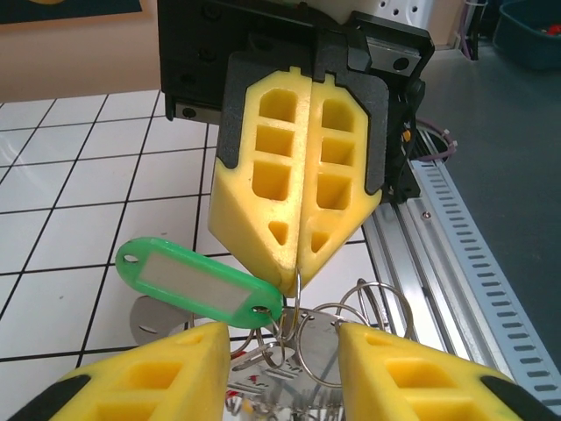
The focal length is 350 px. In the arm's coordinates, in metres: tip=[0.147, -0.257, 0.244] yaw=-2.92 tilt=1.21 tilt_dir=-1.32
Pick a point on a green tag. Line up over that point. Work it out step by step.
Green tag: pixel (164, 271)
Going straight down, the gripper lands: below the image
Offset right in the image ≈ -0.030 m
Offset up in the image ≈ 0.012 m
Image right, in the arm's axes = (cos(yaw), sin(yaw)) = (cos(-2.92), sin(-2.92)) = (-0.976, -0.220)
Image up, in the arm's axes = (-sin(yaw), cos(yaw)) = (0.220, -0.976)
Move = offset right × image right + offset up × image up = -0.030 × (-0.976, -0.220) + 0.012 × (0.220, -0.976) = (0.032, -0.005) m
New position = tip + move = (0.147, -0.257) + (0.032, -0.005) = (0.179, -0.262) m
Length of the move = √(0.032² + (-0.005)²) = 0.032 m
Lined up already (within 0.02 m)? 0.032 ≥ 0.02, so no
